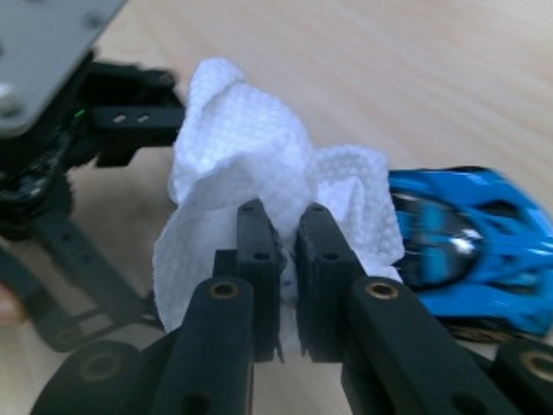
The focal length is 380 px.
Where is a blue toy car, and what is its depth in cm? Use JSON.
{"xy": [484, 263], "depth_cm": 13.6}
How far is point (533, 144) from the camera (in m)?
0.178
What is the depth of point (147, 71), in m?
0.168
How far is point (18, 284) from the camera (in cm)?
11.6
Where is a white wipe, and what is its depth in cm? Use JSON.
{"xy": [247, 158], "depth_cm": 8.9}
